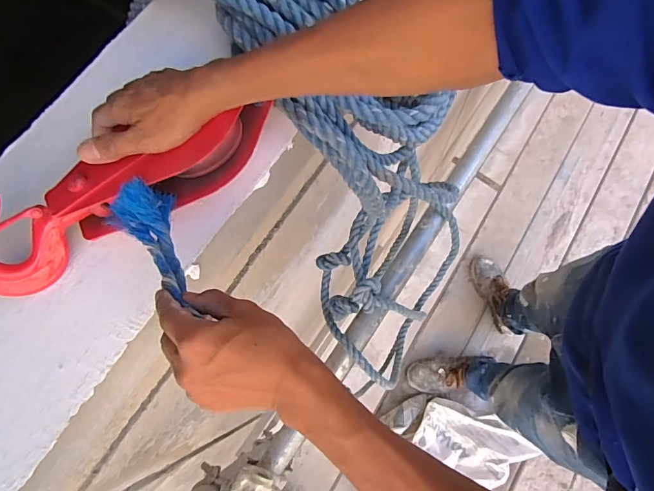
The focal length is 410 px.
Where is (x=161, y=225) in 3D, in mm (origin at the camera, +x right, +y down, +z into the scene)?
(-159, -19, 398)

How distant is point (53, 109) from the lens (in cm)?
50.6

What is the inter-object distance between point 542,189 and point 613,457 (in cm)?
125.9

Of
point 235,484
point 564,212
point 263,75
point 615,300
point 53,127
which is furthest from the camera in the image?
point 564,212

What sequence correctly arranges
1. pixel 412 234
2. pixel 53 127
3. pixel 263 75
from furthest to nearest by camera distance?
pixel 412 234 → pixel 53 127 → pixel 263 75

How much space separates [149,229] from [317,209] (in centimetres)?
57.1

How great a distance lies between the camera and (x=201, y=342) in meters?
0.30

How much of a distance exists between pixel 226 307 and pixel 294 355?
0.246 feet

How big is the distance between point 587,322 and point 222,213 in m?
0.46

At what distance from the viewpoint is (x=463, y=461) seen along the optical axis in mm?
1228

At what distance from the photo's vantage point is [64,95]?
506 millimetres

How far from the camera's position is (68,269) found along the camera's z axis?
451mm

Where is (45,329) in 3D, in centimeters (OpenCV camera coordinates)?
(-29.5, 8.8, 43.9)

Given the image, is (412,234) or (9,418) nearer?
(9,418)

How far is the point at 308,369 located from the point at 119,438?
22.37 inches

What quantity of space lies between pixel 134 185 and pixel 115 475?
67.3cm

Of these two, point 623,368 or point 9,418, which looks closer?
point 623,368

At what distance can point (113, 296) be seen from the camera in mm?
444

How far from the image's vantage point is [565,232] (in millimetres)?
1455

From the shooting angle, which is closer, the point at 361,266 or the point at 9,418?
the point at 9,418

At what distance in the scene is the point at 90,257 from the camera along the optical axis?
45.1 cm

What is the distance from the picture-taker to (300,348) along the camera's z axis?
0.31 m

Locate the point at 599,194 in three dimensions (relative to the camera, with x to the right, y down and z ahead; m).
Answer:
(0.996, -0.185, 1.453)
